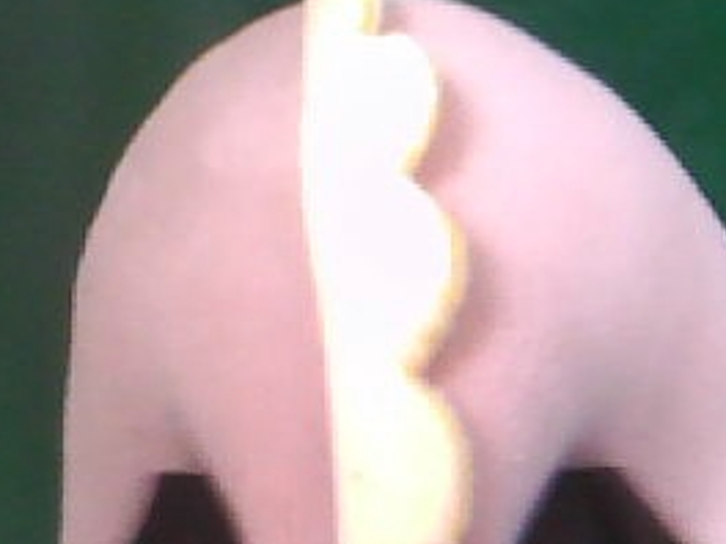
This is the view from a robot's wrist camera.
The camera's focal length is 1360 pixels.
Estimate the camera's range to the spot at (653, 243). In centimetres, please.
About 11.7 centimeters.
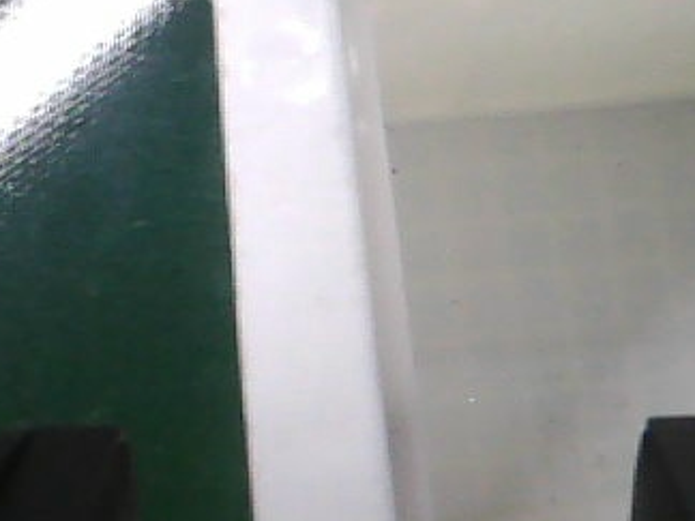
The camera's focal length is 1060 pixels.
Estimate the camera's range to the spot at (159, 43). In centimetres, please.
About 36.1 centimeters.
